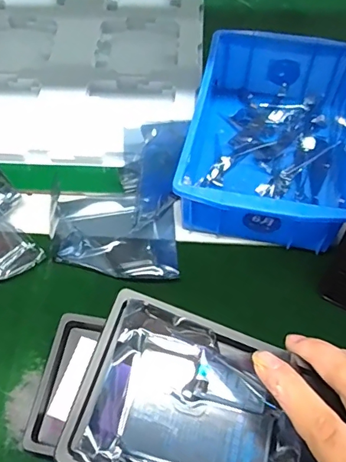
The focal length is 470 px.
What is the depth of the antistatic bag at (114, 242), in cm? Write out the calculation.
Edges: (49, 235), (175, 235)
Real size ≈ 10.6 cm
Size in the image = 175 - 49 = 126 px
Distance = focal length * real size / size in the image = 470 * 10.6 / 126 = 39.5 cm
